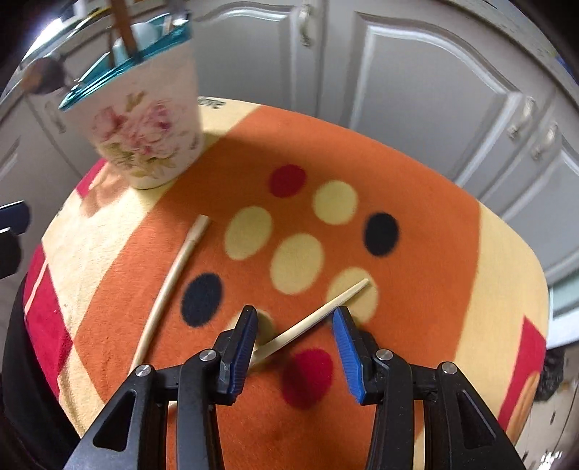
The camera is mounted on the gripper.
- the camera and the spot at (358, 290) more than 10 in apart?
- No.
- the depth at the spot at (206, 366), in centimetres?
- 7.0 cm.
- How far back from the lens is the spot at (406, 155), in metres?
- 0.184 m.
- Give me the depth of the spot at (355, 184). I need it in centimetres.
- 16.6 cm.
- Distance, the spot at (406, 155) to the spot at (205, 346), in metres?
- 0.235 m.
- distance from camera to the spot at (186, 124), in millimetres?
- 142 mm.
